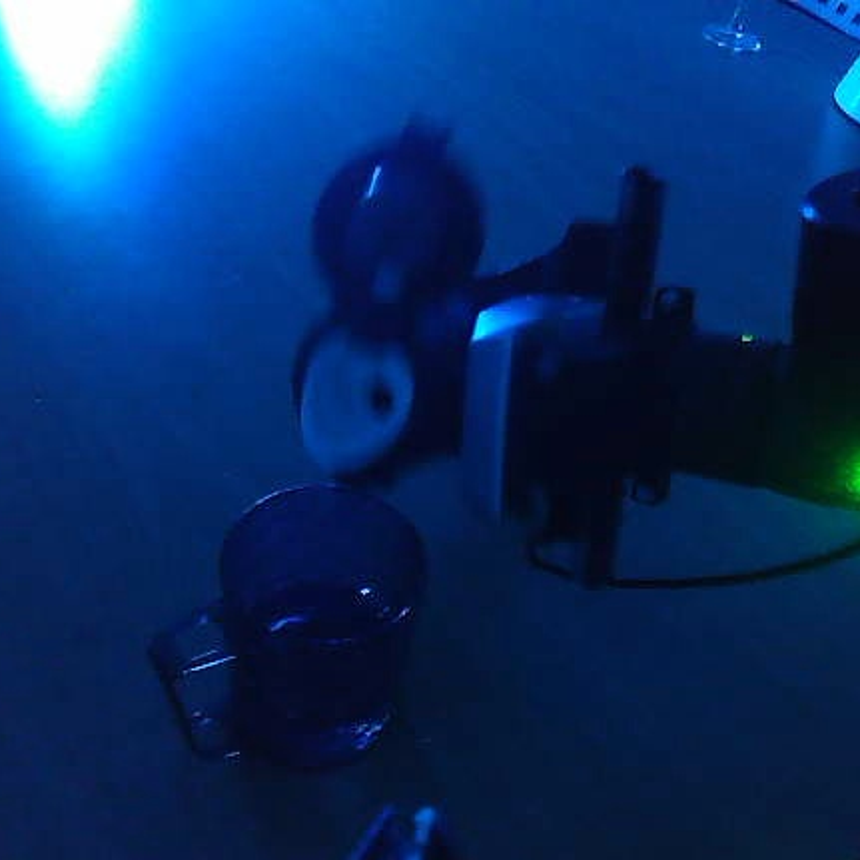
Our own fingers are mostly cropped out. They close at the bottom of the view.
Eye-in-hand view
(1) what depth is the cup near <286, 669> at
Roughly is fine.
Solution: 13 inches.
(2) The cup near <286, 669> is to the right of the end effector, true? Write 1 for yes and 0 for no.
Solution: 0
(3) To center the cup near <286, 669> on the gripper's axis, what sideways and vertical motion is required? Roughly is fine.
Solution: Left 3 inches / down 6 inches.
